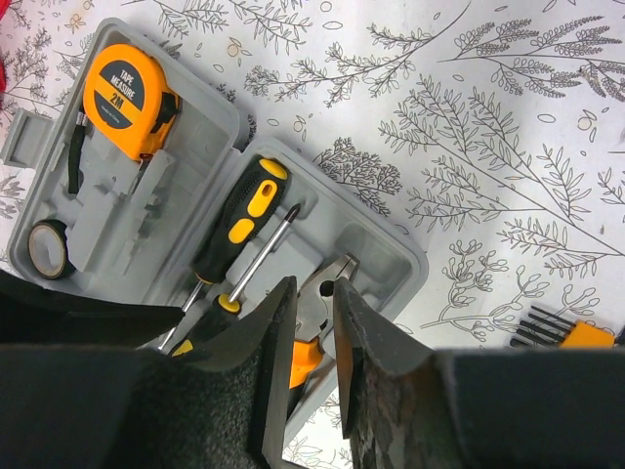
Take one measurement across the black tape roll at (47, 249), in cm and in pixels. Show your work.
Physical span: about 4.4 cm
Opposite edges: (43, 220), (55, 278)
Span in pixels = sqrt((55 - 43)^2 + (278 - 220)^2) = 59 px
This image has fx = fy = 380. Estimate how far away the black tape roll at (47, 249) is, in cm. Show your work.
Depth = focal length * physical span / span in pixels = 380 * 4.4 / 59 = 28.3 cm
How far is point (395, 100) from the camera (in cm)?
20.6
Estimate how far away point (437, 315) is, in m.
0.212
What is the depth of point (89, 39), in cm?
26.7
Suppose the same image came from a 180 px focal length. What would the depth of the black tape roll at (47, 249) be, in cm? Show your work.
Depth = focal length * physical span / span in pixels = 180 * 4.4 / 59 = 13.4 cm
